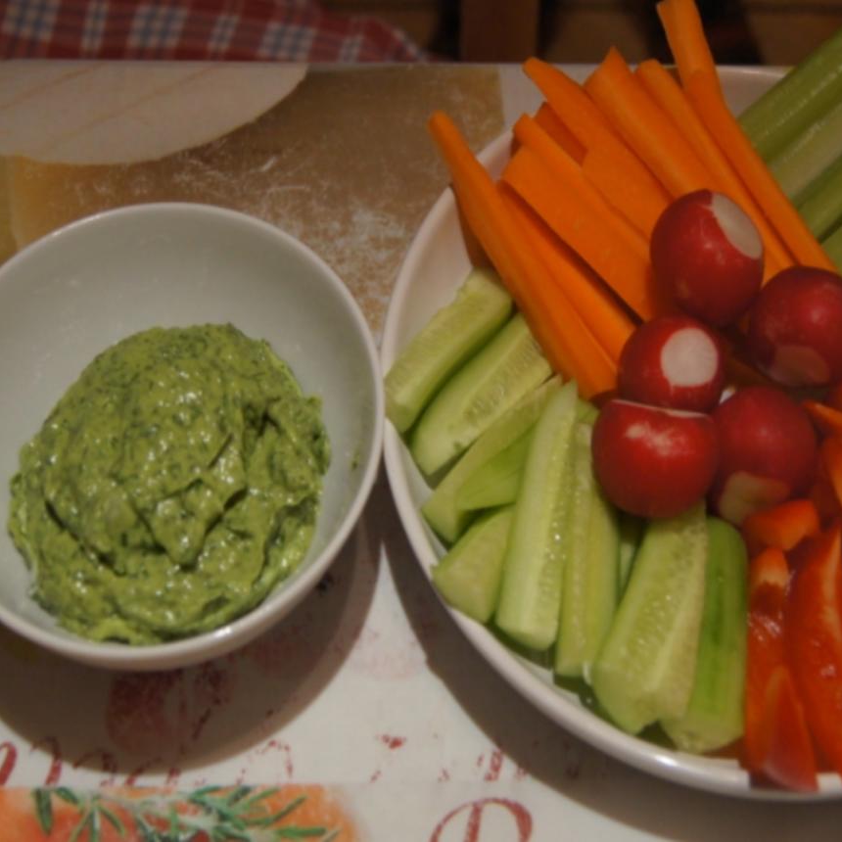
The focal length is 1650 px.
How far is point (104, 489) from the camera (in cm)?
44.7
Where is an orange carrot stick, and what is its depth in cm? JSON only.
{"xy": [523, 266], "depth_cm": 49.3}
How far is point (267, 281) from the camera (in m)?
0.51
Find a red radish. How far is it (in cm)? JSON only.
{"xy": [708, 257], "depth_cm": 47.2}
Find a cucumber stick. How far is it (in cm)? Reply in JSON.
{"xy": [540, 530], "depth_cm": 45.9}
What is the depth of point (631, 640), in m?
0.44
